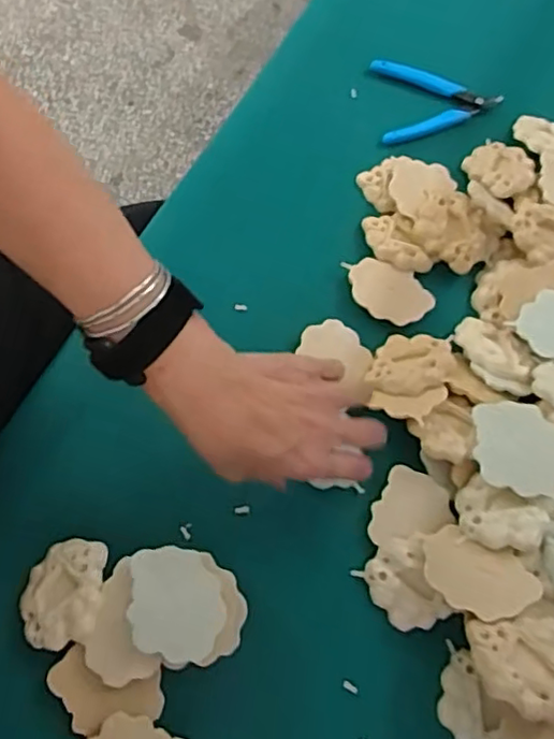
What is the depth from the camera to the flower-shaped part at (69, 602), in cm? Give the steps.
Edge pixels: (61, 541), (60, 650)
Physical size across the line of sight ≈ 6.9 cm
Size in pixels = √((61 − 60)² + (650 − 541)²) = 109 px
Focal length ≈ 650 px
Distance from the camera = focal length × physical size / size in pixels = 650 × 6.9 / 109 = 41.1 cm
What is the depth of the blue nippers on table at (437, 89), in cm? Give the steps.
Edge pixels: (369, 65), (502, 101)
Physical size across the line of sight ≈ 12.8 cm
Size in pixels = √((502 − 369)² + (101 − 65)²) = 138 px
Distance from the camera = focal length × physical size / size in pixels = 650 × 12.8 / 138 = 60.3 cm
